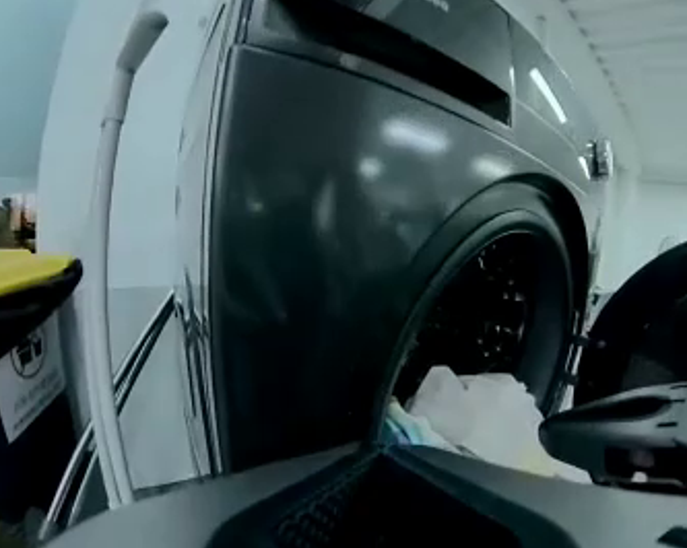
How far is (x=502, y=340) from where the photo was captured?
16.86 inches

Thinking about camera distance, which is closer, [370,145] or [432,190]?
[370,145]

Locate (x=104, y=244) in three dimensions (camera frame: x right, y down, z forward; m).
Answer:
(-0.257, -0.034, 0.296)

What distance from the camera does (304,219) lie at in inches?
5.59

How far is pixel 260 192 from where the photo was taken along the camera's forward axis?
0.432 feet

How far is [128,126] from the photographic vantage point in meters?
0.656

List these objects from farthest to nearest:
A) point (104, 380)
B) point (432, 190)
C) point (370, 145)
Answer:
point (104, 380), point (432, 190), point (370, 145)

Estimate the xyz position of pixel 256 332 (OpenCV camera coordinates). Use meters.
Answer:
(-0.040, 0.027, 0.141)

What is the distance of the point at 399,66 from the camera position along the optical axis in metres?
0.159

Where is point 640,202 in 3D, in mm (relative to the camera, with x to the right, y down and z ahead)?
(5024, -1307, 3949)

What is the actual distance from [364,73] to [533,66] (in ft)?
0.684

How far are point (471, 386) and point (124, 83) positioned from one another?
22.27 inches

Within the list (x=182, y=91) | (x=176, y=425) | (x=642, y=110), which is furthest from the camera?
(x=642, y=110)

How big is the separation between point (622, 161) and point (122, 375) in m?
5.868

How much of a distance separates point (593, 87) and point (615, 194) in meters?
2.379

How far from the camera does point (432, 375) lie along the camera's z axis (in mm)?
424

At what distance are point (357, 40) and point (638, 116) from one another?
476.6 cm

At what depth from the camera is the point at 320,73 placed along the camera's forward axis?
134 mm

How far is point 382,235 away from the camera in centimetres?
16.4

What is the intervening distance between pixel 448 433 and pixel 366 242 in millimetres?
330

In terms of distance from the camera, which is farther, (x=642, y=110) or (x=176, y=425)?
(x=642, y=110)

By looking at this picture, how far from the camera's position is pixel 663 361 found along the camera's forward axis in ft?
0.988

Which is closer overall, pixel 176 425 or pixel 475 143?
pixel 475 143
